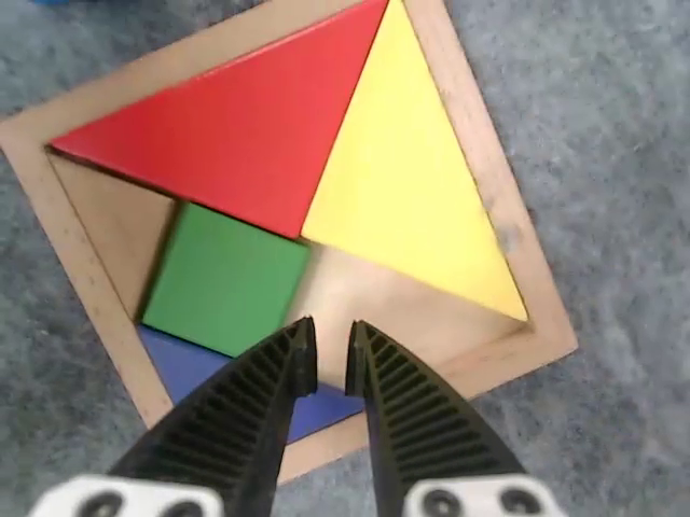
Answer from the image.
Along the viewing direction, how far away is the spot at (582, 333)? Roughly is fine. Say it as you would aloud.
Six inches.
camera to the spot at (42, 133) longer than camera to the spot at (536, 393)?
No.
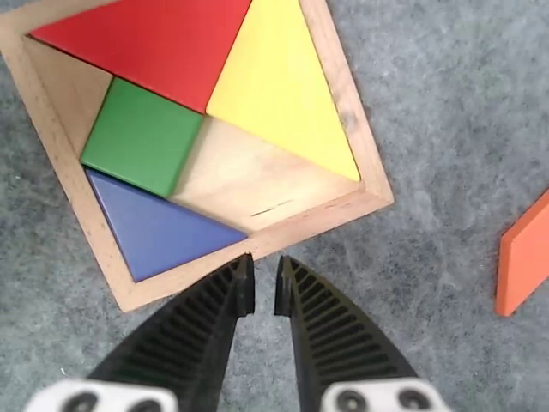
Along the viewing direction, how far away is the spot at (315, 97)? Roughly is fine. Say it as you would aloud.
Six inches.
